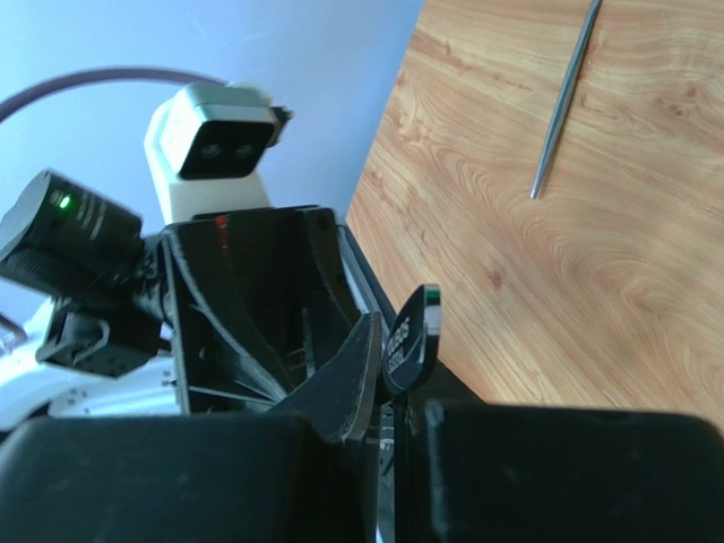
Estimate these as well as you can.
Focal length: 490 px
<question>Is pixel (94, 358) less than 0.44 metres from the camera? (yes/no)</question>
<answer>yes</answer>
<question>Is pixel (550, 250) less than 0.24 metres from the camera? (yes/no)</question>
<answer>no</answer>
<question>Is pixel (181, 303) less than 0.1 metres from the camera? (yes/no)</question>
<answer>no</answer>
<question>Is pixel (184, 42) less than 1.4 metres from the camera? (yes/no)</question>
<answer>yes</answer>
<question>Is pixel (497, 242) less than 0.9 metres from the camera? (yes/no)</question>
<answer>yes</answer>
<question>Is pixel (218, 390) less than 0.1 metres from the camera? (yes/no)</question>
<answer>no</answer>
